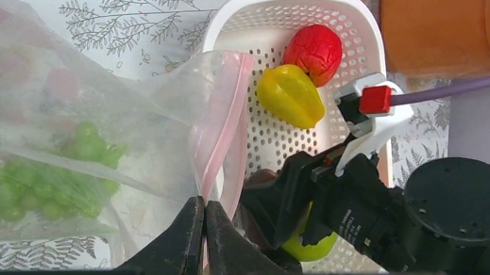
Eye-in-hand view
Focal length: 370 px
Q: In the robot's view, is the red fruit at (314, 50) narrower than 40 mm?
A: no
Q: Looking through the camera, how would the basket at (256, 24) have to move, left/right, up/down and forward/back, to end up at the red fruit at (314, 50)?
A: 62 mm right, 30 mm down, 8 mm back
